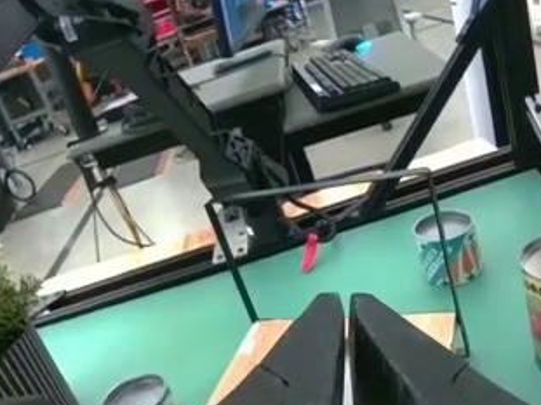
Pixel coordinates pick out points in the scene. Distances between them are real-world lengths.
est. distance the spot at column 538, row 299 to the spot at column 520, row 49:
16 inches.
camera-to-spot at column 131, row 291 distance:
31 inches.
the spot at column 520, row 49 minus the spot at column 538, row 299 depth:
11 inches.
more remote of the spot at column 484, row 101 and the spot at column 254, row 105:
The spot at column 254, row 105.
